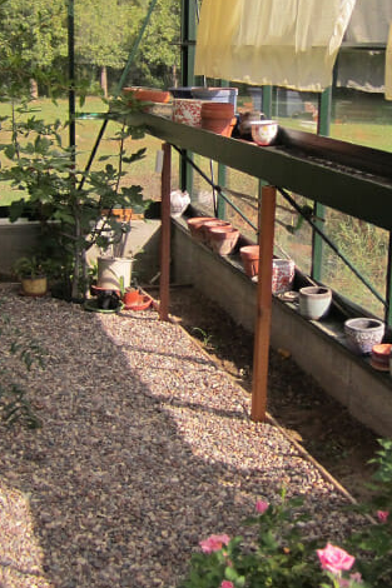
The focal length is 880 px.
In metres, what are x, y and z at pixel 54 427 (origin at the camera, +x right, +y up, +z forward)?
(-0.67, -0.63, 4.25)

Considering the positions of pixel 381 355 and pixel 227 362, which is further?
pixel 227 362

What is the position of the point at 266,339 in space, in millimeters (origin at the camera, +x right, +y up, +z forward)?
(334, -216, 4177)

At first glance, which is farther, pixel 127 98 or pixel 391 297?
pixel 127 98

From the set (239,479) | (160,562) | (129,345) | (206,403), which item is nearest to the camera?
(160,562)

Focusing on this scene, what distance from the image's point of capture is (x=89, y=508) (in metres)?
3.51

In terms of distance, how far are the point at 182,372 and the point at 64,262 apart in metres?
1.87

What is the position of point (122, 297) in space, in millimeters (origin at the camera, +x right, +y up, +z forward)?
(-530, -20, 6376)

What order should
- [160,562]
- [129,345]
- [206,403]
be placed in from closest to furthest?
[160,562]
[206,403]
[129,345]

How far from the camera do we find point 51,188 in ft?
19.1

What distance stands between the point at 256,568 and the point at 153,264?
575cm

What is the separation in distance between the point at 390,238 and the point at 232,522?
153 cm

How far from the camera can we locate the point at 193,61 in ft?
22.9

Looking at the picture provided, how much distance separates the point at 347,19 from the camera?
3990mm

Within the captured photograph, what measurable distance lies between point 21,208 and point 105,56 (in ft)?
5.18

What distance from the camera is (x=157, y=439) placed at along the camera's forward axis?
414 cm

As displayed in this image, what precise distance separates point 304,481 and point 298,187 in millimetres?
1225

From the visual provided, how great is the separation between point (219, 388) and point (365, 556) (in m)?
1.94

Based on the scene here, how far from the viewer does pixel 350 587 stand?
1.38m

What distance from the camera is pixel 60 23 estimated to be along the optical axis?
6.58m

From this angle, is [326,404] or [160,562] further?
[326,404]

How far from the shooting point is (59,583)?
9.86 ft

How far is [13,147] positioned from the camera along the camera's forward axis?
17.7 ft
